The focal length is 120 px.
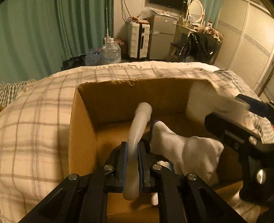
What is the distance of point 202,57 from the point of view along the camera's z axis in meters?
1.044

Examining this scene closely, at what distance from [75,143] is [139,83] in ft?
0.355

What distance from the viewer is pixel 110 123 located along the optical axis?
216 millimetres

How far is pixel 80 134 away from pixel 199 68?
1.429ft

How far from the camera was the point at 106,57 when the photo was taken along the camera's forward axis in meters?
1.340

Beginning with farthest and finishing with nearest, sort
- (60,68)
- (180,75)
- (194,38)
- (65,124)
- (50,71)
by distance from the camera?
1. (60,68)
2. (50,71)
3. (194,38)
4. (180,75)
5. (65,124)

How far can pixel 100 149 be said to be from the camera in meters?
0.192

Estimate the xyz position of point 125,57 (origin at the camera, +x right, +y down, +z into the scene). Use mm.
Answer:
(-189, -882, 1728)

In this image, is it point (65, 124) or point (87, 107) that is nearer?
point (87, 107)

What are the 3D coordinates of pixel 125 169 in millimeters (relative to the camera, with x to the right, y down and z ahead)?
(-9, 44, 79)

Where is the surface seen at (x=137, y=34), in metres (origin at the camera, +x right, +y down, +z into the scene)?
(0.012, -1.089, 1.385)

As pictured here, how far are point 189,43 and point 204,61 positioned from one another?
0.272m

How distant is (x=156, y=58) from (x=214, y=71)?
1.618 meters

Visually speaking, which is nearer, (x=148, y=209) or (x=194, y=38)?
(x=148, y=209)

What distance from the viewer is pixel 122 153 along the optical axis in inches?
3.80

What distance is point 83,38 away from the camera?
154.4cm

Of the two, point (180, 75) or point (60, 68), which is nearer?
point (180, 75)

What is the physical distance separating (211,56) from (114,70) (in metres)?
1.262

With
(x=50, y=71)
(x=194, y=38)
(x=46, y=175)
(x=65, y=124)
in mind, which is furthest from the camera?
(x=50, y=71)

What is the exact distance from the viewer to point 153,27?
53.57 inches

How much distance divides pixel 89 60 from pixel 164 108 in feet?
5.325

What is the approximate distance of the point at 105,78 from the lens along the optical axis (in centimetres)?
28.1

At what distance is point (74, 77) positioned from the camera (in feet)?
0.913
